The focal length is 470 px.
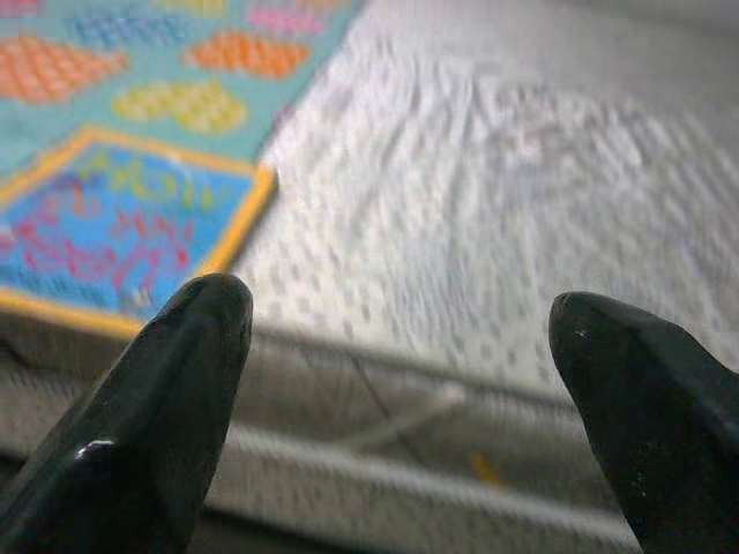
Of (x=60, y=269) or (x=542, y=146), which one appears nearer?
(x=60, y=269)

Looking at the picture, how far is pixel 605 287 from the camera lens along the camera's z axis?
34.8cm

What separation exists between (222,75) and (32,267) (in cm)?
33.9

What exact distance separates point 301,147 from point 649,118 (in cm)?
50.1

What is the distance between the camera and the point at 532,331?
303mm

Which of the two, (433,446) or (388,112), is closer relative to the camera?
(433,446)

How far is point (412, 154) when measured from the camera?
17.93 inches

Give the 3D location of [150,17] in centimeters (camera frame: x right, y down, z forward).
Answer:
(-29.1, -34.3, 61.4)

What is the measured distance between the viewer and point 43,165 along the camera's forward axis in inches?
12.98

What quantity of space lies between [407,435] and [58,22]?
2.021ft

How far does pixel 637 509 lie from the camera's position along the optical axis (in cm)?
7.1

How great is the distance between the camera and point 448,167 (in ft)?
1.466

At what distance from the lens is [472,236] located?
1.217 feet

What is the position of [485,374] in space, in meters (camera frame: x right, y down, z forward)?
(0.066, 0.056, 0.273)

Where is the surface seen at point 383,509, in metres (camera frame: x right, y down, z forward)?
(0.008, 0.156, 0.316)

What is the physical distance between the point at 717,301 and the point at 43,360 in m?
0.467

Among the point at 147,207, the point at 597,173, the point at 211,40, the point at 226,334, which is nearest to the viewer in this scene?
the point at 226,334

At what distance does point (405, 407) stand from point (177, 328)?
0.697 feet

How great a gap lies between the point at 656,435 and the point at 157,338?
0.074m

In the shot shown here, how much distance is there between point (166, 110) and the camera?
0.441 m

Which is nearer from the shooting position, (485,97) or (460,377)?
(460,377)

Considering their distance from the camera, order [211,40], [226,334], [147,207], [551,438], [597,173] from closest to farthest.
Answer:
1. [226,334]
2. [551,438]
3. [147,207]
4. [597,173]
5. [211,40]

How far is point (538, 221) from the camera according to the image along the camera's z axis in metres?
0.402
